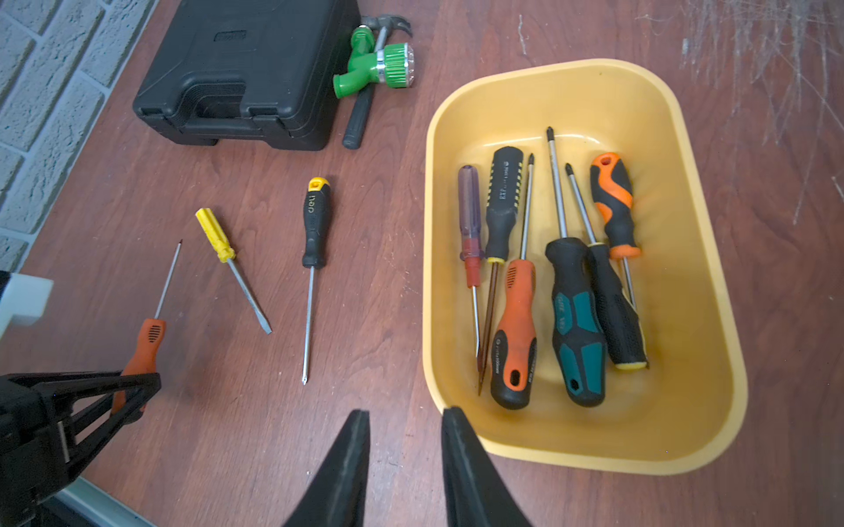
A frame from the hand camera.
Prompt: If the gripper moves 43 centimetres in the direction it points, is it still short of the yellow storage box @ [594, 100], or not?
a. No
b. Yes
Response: a. No

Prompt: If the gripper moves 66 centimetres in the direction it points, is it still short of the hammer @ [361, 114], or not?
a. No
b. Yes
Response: a. No

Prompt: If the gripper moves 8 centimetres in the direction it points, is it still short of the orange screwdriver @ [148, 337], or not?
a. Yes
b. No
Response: a. Yes

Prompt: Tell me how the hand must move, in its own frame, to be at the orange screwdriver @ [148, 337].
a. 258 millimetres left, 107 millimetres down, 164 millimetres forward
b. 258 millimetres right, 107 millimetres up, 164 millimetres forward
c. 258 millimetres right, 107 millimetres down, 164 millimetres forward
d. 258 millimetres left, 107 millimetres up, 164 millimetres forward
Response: a. 258 millimetres left, 107 millimetres down, 164 millimetres forward

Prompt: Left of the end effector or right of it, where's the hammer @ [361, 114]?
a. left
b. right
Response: a. left

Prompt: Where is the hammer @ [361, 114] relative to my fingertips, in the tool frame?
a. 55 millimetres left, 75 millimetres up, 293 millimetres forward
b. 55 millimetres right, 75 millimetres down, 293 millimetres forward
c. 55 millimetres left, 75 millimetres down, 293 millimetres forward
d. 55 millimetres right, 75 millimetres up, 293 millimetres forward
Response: a. 55 millimetres left, 75 millimetres up, 293 millimetres forward

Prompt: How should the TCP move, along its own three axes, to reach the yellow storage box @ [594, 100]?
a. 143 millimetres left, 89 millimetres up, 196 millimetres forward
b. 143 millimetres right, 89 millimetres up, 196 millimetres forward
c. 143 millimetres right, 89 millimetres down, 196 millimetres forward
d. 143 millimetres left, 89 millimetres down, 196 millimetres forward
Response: b. 143 millimetres right, 89 millimetres up, 196 millimetres forward

